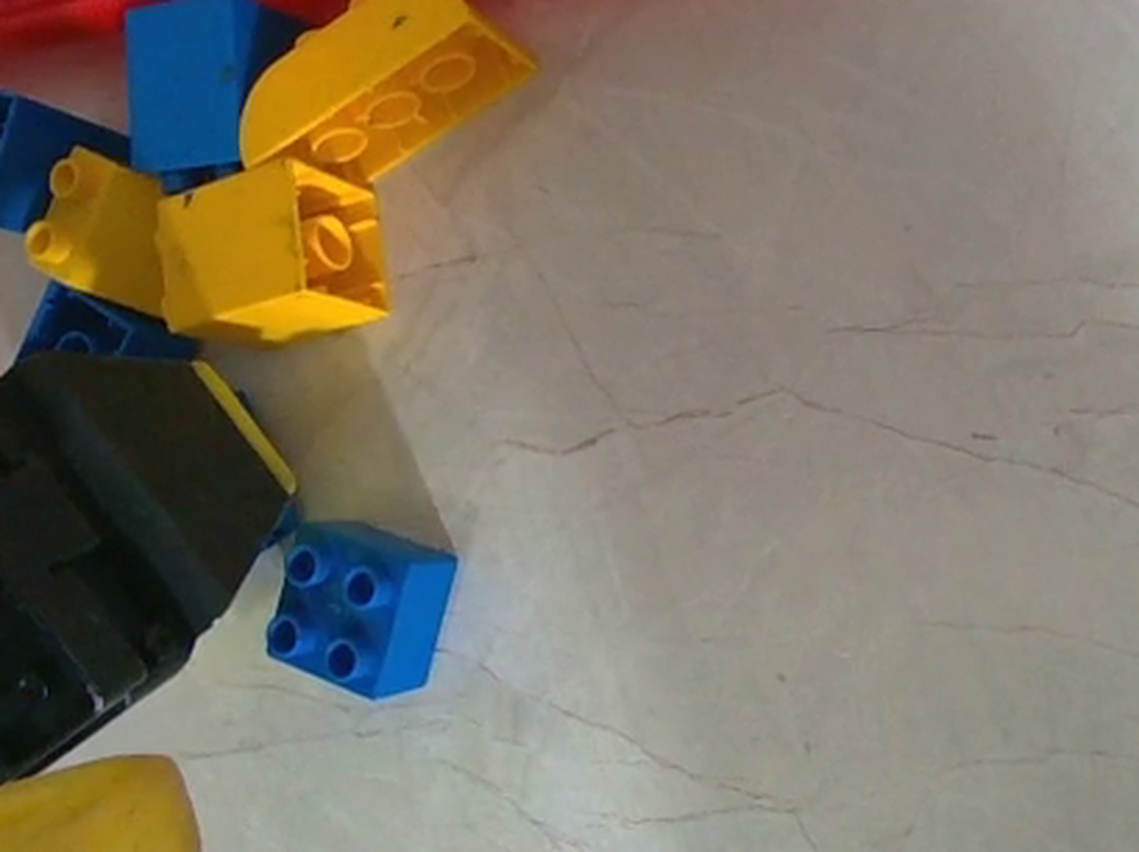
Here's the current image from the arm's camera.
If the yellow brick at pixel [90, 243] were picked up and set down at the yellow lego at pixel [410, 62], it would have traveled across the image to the right.
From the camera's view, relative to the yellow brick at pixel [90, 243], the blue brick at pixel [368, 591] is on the right.
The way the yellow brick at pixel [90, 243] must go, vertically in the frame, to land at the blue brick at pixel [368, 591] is down.
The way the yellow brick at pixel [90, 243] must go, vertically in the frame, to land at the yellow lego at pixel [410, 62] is up.
